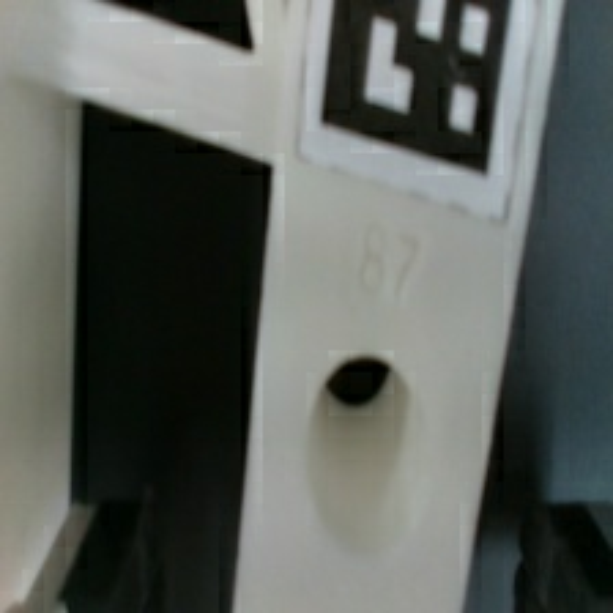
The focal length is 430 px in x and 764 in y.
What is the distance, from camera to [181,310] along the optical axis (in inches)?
3.43

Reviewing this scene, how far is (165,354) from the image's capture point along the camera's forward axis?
88 millimetres

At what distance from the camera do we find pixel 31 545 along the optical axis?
0.284ft

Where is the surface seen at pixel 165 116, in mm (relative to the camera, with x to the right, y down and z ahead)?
(-20, -15, 61)

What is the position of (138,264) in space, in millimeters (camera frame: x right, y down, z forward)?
(-34, -4, 86)

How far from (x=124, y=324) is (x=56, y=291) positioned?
0.50 inches

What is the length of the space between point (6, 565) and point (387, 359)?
7.3 cm

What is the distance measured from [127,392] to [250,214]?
0.034 metres

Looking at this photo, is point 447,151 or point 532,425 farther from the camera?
point 532,425

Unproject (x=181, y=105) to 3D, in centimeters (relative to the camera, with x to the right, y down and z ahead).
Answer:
(-1.8, -1.5, 6.1)

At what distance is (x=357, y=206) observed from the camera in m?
0.054

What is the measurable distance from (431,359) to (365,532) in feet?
0.056

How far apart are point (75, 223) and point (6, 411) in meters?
0.023

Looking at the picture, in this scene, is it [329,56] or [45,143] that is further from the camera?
[45,143]

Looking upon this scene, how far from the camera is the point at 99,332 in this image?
8.8 cm

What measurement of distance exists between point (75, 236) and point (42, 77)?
0.091 feet

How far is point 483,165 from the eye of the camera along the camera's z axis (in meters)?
0.052

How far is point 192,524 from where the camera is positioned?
9.3cm

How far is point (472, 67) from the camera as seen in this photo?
0.051 metres

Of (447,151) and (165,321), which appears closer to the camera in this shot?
(447,151)

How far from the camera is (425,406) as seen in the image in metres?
0.056
